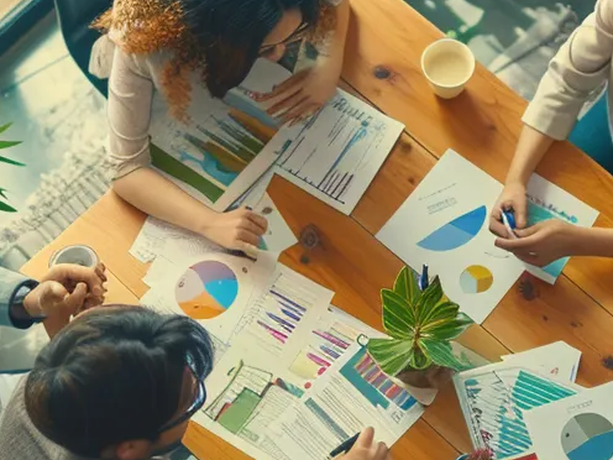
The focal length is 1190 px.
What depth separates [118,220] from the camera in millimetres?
2185

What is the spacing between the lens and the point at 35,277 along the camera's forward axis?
2.15 metres

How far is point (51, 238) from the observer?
3191 mm

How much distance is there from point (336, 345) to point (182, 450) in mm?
579

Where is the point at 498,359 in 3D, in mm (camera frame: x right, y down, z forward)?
(321, 215, 1970)

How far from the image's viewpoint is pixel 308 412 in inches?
77.6

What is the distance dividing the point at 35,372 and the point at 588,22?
1.17 meters

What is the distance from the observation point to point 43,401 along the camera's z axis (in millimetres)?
1648

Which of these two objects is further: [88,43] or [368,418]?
[88,43]

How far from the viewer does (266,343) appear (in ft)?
6.66

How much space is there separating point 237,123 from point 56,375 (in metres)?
0.75

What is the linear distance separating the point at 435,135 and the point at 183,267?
0.52 meters

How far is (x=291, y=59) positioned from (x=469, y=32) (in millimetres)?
1259

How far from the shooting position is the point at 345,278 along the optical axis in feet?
6.77

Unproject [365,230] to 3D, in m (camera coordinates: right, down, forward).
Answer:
(0.10, 0.00, 2.10)

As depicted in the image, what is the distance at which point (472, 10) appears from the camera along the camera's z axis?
3.37m

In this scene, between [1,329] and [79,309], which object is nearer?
[79,309]

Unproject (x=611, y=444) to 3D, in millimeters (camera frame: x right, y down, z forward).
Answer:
(489, 344, 1887)

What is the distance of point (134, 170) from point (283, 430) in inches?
21.9

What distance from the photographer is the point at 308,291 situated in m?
2.06
